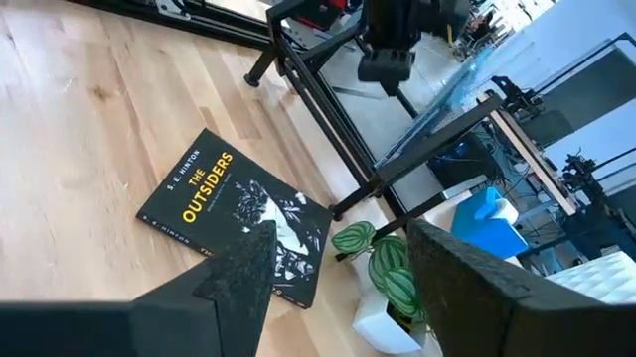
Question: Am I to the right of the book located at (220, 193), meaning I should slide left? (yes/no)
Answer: yes

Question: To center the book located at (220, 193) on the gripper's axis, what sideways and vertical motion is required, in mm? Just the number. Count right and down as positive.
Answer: [-122, 93]

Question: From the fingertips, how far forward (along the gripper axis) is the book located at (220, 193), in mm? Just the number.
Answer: 242

